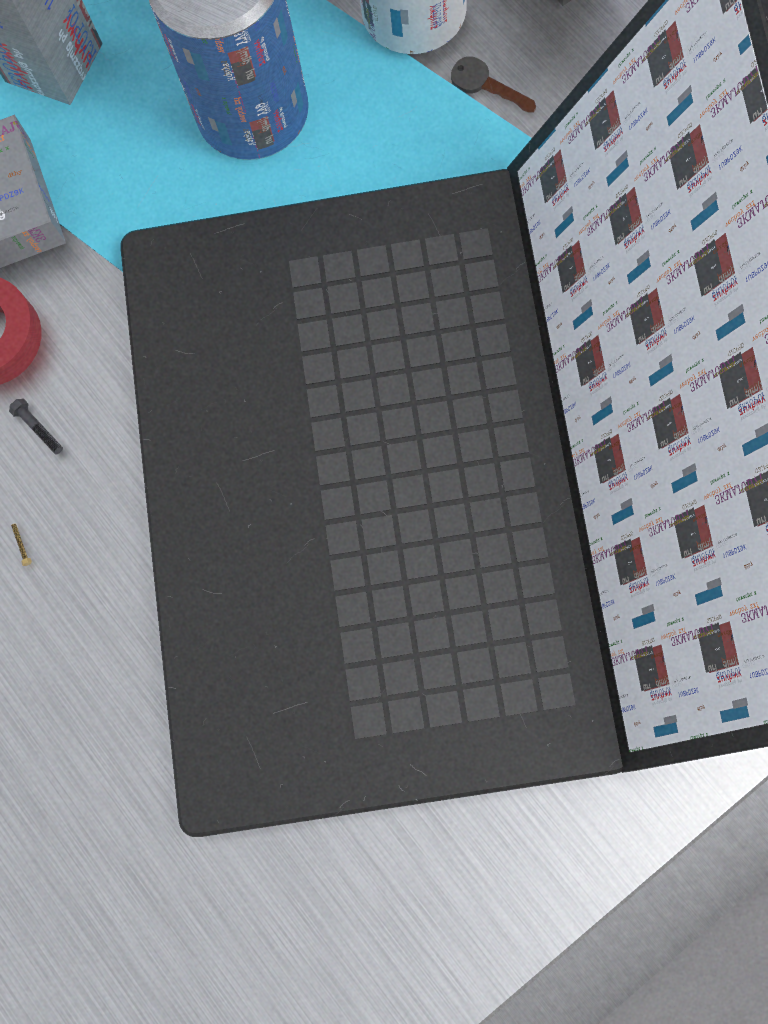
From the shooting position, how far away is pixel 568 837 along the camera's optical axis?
61.2 cm

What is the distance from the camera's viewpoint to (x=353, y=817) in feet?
2.039

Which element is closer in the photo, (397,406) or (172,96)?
(397,406)

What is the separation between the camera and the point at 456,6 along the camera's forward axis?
69.3cm

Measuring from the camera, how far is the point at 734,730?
52.6 centimetres

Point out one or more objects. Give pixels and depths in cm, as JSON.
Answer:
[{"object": "laptop", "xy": [472, 456], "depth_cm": 64.7}, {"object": "key", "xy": [481, 79], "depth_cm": 71.3}]

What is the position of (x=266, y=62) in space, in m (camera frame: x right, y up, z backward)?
(-0.060, 0.230, -0.631)

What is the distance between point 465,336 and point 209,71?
189 millimetres

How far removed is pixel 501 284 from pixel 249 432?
0.159 metres

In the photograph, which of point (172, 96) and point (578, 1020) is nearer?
point (172, 96)

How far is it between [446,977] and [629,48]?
1.480 ft

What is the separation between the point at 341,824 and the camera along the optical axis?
0.621 metres

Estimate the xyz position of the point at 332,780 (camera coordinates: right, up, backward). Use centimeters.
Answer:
(-2.6, -13.3, -61.3)

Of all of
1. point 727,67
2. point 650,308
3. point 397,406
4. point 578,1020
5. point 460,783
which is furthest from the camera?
point 578,1020

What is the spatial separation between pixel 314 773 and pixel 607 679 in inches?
6.03

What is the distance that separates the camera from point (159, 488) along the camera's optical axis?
2.151 feet

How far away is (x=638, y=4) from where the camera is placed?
723 millimetres

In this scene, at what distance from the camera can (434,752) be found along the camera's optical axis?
0.613 meters
